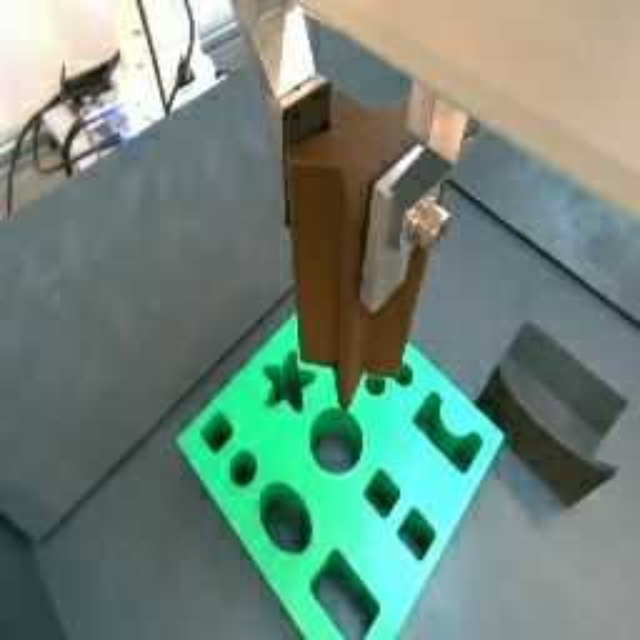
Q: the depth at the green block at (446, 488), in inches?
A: About 14.2 in.
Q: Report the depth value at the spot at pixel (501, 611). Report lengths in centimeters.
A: Depth: 36.0 cm.
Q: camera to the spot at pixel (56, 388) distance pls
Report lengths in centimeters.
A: The spot at pixel (56, 388) sits about 37.8 cm away.
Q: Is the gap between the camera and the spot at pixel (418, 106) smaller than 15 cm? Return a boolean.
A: True
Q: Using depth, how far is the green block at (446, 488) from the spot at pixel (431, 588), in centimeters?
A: Around 7.5 cm.
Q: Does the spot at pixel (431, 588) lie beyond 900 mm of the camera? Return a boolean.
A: False
